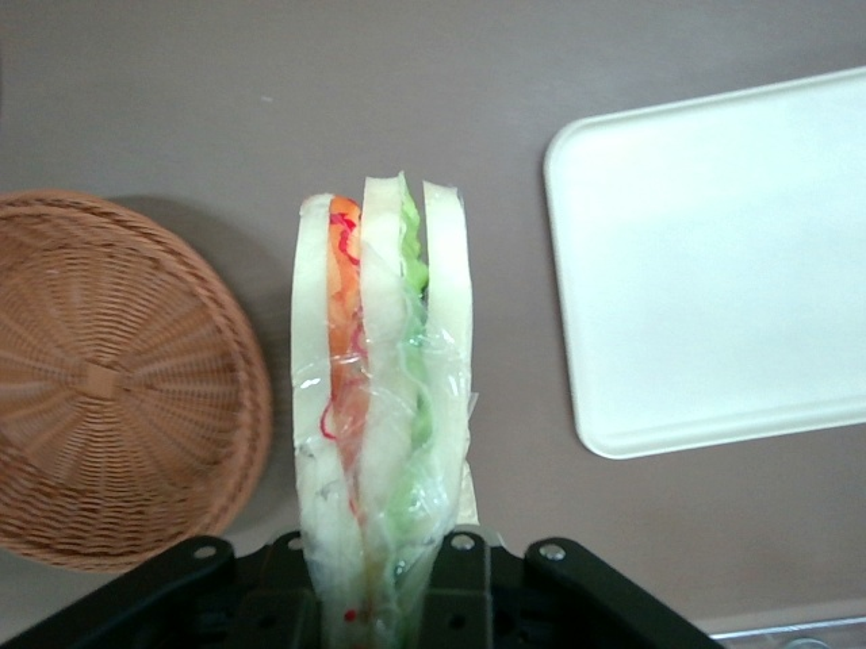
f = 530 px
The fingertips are 10 inches off the table.
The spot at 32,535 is 2 inches above the table.
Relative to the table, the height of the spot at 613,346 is 0 inches.
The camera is 16 inches above the table.
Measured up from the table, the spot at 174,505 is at 1 inch.
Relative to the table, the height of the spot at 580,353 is 0 inches.
